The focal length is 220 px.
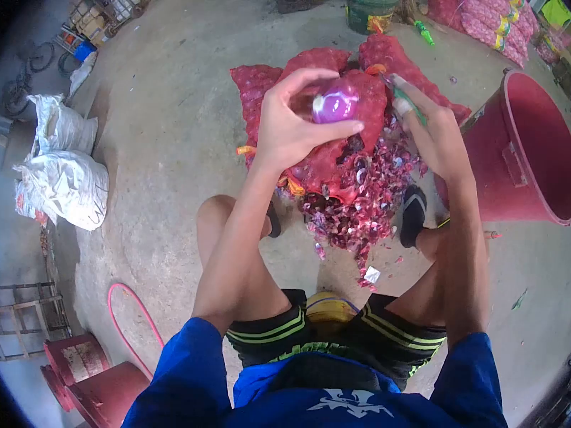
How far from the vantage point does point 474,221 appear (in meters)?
0.217

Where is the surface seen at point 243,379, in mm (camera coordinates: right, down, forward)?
(-103, 378, 396)

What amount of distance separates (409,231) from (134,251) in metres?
1.315

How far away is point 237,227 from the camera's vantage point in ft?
0.925

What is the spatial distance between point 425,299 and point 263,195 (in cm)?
31.4

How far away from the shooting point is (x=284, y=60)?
924mm

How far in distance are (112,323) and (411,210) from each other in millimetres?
1841

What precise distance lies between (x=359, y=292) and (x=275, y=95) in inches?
29.97

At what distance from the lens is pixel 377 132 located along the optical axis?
29.45 inches

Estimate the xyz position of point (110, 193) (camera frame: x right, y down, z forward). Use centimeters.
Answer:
(-114.1, -13.5, 109.1)

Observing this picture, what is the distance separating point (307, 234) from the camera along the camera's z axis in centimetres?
83.3

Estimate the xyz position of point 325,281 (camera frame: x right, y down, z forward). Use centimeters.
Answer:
(15.1, 25.7, 80.9)

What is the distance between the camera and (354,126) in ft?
0.767

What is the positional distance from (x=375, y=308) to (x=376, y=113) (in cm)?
64.0

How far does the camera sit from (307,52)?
2.232 feet

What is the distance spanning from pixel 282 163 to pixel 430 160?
19.4 centimetres

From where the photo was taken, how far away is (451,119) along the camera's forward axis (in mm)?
212

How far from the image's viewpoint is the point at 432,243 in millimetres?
451
